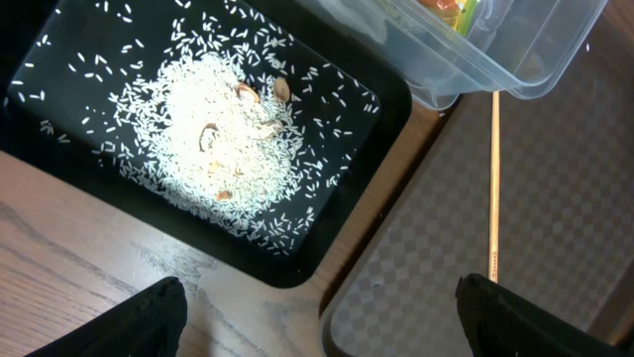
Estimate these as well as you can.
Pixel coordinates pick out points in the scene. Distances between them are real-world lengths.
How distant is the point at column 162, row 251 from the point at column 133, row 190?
The distance is about 5.5 centimetres.
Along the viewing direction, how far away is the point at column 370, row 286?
29.9 centimetres from the camera.
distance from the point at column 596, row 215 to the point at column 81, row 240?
They're about 49.2 centimetres apart.
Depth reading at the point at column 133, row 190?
24.9 centimetres or so.
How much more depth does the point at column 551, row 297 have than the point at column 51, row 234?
Roughly 9.3 centimetres.
